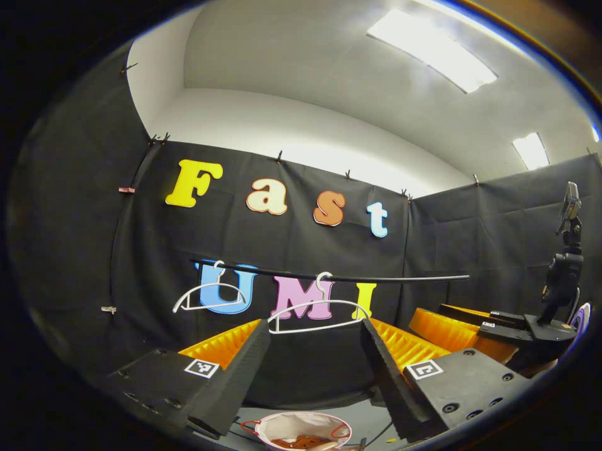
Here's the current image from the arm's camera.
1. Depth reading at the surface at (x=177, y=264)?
884 millimetres
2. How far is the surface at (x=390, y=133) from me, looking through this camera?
2038 millimetres
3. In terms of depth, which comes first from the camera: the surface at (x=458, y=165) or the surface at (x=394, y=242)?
The surface at (x=394, y=242)
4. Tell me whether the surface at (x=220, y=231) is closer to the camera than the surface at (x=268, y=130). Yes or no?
Yes
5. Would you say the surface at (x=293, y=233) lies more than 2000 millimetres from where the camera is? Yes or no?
No
